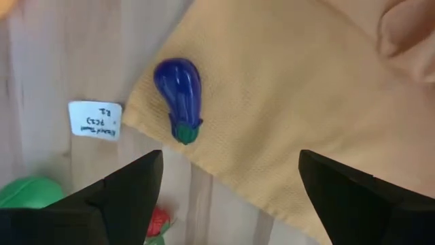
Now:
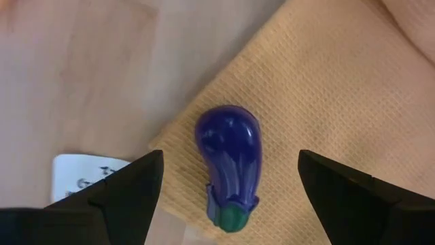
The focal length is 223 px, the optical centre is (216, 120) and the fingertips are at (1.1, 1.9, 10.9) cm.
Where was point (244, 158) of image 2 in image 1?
[188, 93]
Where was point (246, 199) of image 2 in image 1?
[192, 119]
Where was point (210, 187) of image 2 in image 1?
[169, 115]
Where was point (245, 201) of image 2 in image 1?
[191, 121]
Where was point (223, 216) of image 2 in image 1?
[179, 132]
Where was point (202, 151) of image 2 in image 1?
[160, 90]
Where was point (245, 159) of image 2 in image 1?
[188, 94]
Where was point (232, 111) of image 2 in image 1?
[176, 62]
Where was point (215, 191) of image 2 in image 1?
[172, 117]
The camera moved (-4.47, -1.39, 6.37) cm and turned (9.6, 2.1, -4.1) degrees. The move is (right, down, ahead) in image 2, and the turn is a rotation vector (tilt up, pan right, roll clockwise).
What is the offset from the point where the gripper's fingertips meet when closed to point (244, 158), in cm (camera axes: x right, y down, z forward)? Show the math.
Match in image 1: (188, 93)
Lens distortion: small
With the camera's turn undone = (188, 93) rotated by (-9.6, -2.1, 4.1) degrees = (181, 128)
Shift in x = 181 - 244 = -63 px
Pixels from centre = 181 - 216 = -35 px
Depth = (focal length * move right - pixels from centre * move ahead) / shift = (223 * (-4.47) - (-35) * 6.37) / (-63) = (-996.81 - (-222.95)) / (-63) = -773.86 / (-63) = 12.3 cm
Right of the camera = (x - centre x) * depth / focal length = (244 - 216) * 12.3 / 223 = 1.5 cm
Down from the camera = (y - centre y) * depth / focal length = (158 - 120) * 12.3 / 223 = 2.1 cm
Offset = (right, down, depth) - fingertips = (1.5, 2.1, 12.3) - (1.1, 1.9, 10.9) = (0.4, 0.2, 1.4) cm
Between the fingers? maybe
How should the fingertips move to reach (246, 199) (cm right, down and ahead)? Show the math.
Match in image 1: (192, 119)
Lens distortion: small
With the camera's turn undone = (192, 119) rotated by (-9.6, -2.1, 4.1) degrees = (182, 155)
Shift in x = 182 - 246 = -64 px
Pixels from centre = 182 - 216 = -34 px
Depth = (focal length * move right - pixels from centre * move ahead) / shift = (223 * (-4.47) - (-34) * 6.37) / (-64) = (-996.81 - (-216.58)) / (-64) = -780.23 / (-64) = 12.2 cm
Right of the camera = (x - centre x) * depth / focal length = (246 - 216) * 12.2 / 223 = 1.6 cm
Down from the camera = (y - centre y) * depth / focal length = (199 - 120) * 12.2 / 223 = 4.3 cm
Offset = (right, down, depth) - fingertips = (1.6, 4.3, 12.2) - (1.1, 1.9, 10.9) = (0.5, 2.4, 1.3) cm
Between the fingers? no
